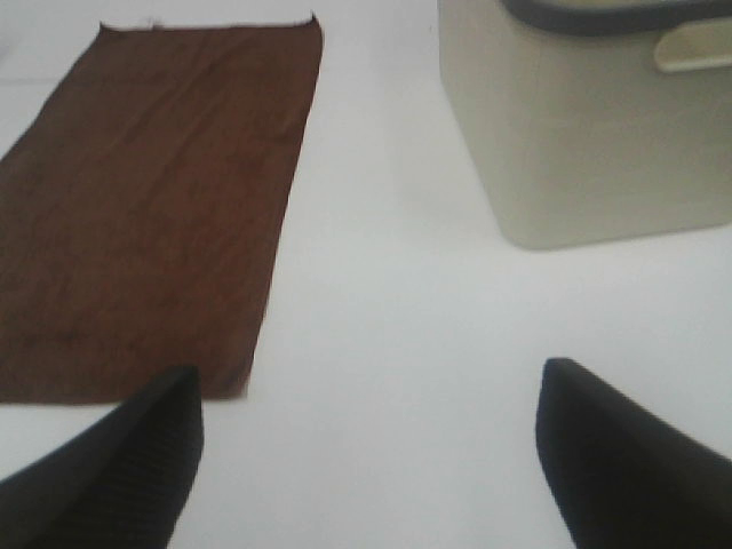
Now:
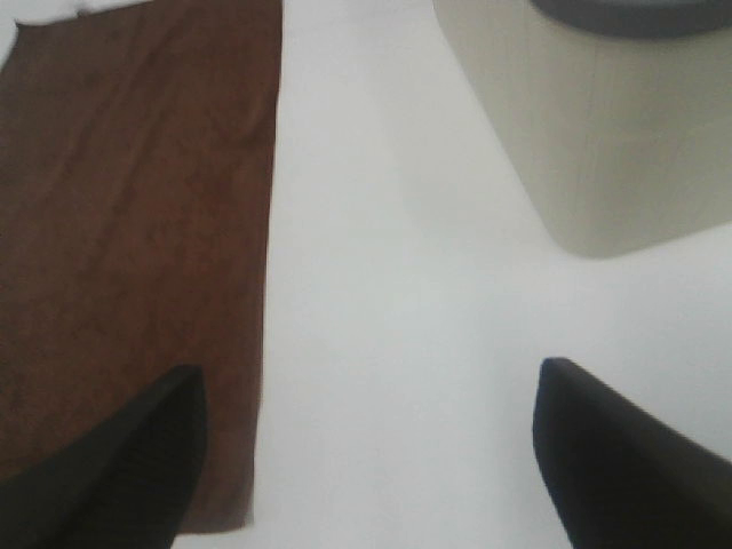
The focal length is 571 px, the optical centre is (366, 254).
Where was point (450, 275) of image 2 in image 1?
[420, 247]
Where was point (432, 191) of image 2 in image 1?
[414, 195]
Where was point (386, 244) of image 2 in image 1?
[374, 222]
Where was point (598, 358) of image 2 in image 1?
[522, 308]
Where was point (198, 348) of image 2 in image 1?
[218, 270]
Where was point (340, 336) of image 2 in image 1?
[331, 276]
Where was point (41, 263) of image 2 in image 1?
[98, 202]
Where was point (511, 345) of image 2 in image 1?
[460, 294]
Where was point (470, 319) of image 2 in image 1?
[431, 275]
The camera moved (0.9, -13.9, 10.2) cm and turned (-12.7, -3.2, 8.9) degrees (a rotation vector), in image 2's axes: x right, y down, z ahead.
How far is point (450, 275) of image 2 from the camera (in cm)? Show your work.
Match in image 1: (420, 247)
Lens distortion: small
With the camera's turn undone = (420, 247) rotated by (12.7, 3.2, -8.9) degrees = (443, 107)
Parallax in y = 107 - 275 = -168 px
Pixels from centre = 107 - 254 = -147 px
Depth = (focal length · move down - pixels from centre · move ahead) / parallax = (571 · (-13.9) - (-147) · 10.2) / (-168) = (-7936.9 - (-1499.4)) / (-168) = -6437.5 / (-168) = 38.3 cm
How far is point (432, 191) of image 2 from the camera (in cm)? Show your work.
Match in image 1: (414, 195)
Lens distortion: small
With the camera's turn undone = (414, 195) rotated by (12.7, 3.2, -8.9) degrees = (429, 52)
Parallax in y = 52 - 191 = -139 px
Pixels from centre = 52 - 254 = -202 px
Depth = (focal length · move down - pixels from centre · move ahead) / parallax = (571 · (-13.9) - (-202) · 10.2) / (-139) = (-7936.9 - (-2060.4)) / (-139) = -5876.5 / (-139) = 42.3 cm
